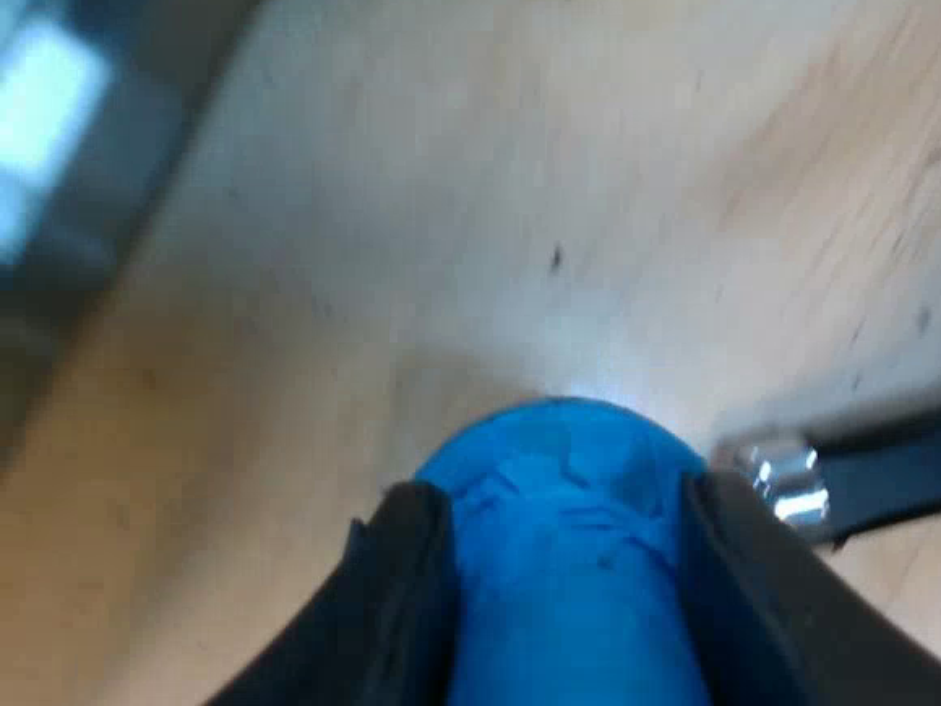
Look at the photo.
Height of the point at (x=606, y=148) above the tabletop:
0 mm
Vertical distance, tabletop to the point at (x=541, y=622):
120 mm
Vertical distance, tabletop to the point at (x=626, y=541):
103 mm
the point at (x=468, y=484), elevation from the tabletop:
88 mm
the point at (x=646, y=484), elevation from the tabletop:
92 mm
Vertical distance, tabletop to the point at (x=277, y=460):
0 mm
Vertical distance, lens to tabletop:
213 mm
